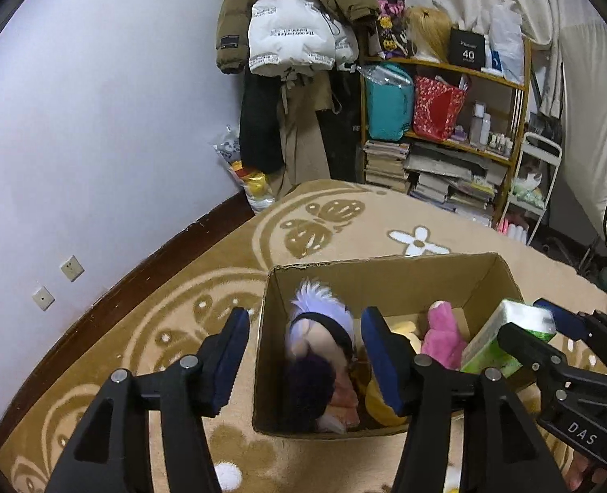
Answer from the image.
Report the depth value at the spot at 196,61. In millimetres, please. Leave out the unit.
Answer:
798
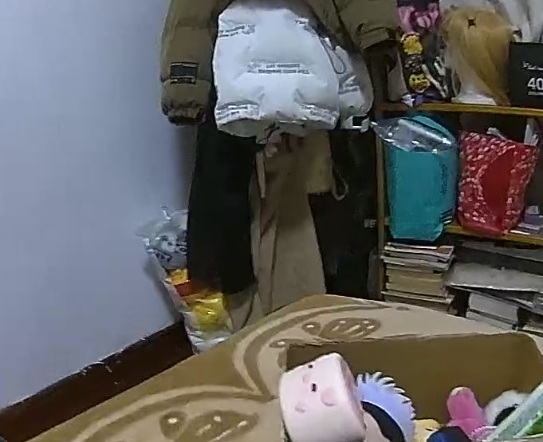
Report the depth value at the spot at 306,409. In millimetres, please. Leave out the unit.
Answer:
325
